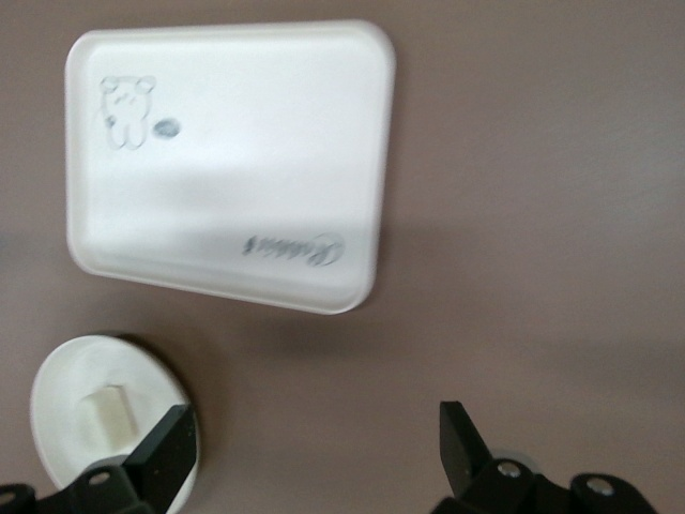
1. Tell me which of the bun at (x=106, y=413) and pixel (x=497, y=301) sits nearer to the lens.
Pixel (x=497, y=301)
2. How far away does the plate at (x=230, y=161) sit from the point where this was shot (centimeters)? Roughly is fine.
35 cm
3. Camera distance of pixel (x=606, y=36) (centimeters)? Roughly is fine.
26 cm
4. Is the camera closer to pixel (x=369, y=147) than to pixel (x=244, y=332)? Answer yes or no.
Yes
